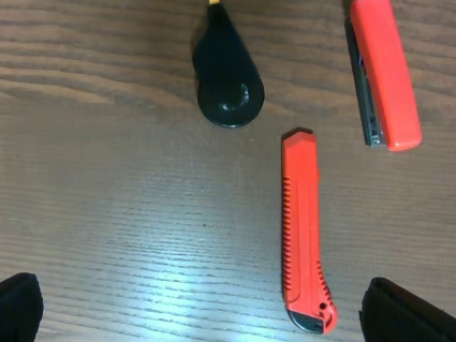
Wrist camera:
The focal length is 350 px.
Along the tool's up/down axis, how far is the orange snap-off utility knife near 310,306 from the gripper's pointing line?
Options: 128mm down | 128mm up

128mm down

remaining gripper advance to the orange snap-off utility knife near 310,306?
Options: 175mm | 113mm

113mm

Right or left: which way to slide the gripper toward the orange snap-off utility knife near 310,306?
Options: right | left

right

